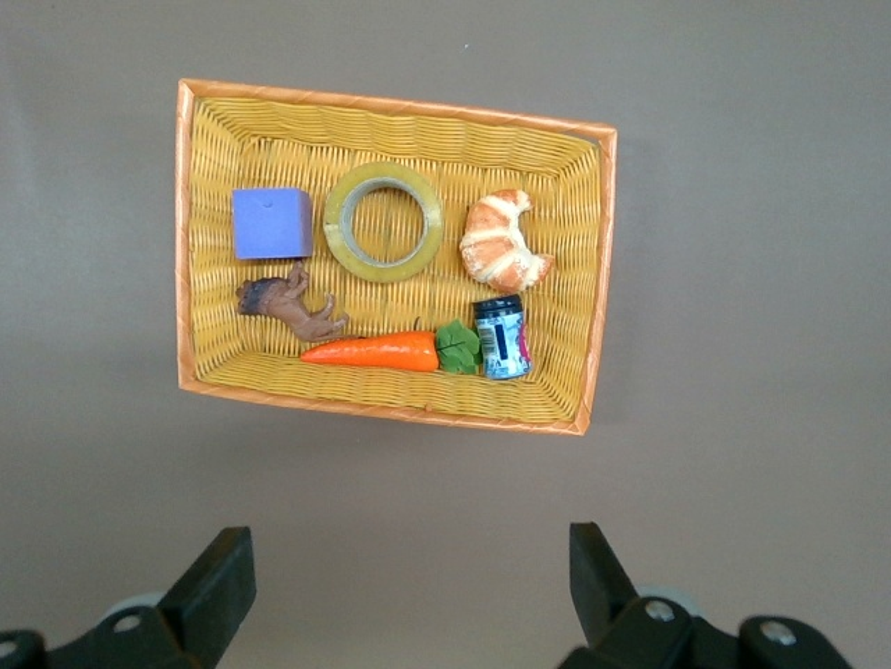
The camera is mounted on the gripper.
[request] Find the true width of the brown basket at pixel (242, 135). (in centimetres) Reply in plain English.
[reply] The brown basket at pixel (242, 135) has a width of 39.9 cm.
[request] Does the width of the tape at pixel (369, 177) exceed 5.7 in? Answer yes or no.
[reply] no
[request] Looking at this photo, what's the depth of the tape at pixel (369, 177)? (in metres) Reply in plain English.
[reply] The distance from the camera to the tape at pixel (369, 177) is 0.507 m.
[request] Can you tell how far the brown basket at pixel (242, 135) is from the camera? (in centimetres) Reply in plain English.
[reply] The distance from the camera to the brown basket at pixel (242, 135) is 53.1 cm.
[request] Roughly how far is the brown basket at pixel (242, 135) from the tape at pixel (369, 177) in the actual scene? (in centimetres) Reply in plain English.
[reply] From the brown basket at pixel (242, 135) to the tape at pixel (369, 177) it is 14.1 cm.
